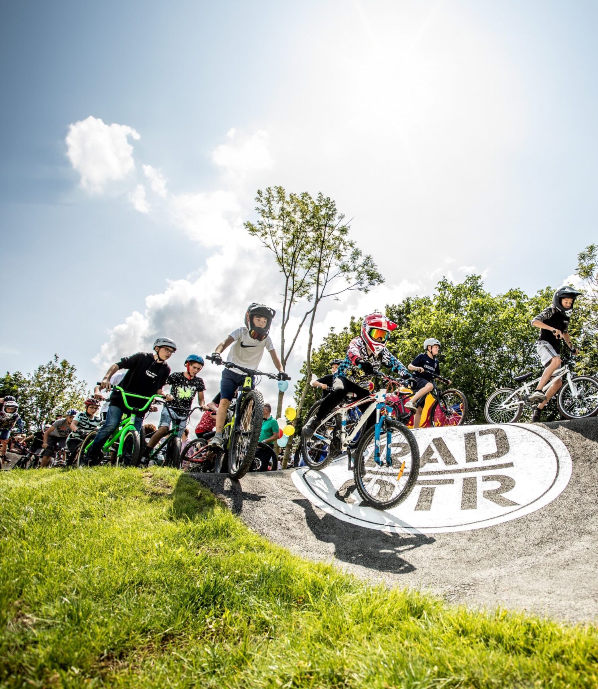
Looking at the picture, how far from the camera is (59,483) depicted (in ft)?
15.4

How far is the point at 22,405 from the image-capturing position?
1315 inches

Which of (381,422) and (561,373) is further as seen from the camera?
(561,373)

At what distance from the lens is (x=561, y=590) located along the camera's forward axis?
9.51ft

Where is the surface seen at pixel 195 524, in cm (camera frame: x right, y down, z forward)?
(-102, 177, 377)

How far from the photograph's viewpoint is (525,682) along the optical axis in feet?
5.49

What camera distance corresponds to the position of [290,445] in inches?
839

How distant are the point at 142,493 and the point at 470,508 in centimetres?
433

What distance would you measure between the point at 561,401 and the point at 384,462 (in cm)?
470

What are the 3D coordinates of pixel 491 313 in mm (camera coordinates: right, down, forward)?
(10822, -1746, 21469)

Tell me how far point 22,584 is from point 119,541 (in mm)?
864

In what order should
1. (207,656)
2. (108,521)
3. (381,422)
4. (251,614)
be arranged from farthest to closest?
(381,422) → (108,521) → (251,614) → (207,656)

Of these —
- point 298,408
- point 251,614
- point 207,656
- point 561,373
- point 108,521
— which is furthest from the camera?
point 298,408

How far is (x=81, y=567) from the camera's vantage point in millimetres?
2615

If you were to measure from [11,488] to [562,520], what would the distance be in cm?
635

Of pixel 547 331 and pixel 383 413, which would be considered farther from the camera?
pixel 547 331

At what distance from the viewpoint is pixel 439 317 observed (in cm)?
2238

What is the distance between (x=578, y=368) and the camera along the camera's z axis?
14016 mm

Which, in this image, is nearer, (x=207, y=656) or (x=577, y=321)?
(x=207, y=656)

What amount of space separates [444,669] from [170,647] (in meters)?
1.42

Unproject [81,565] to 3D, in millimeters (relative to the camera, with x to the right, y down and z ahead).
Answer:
(-1547, 1571, 2725)

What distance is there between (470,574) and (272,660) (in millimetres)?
2275

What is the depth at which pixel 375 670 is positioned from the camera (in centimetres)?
184
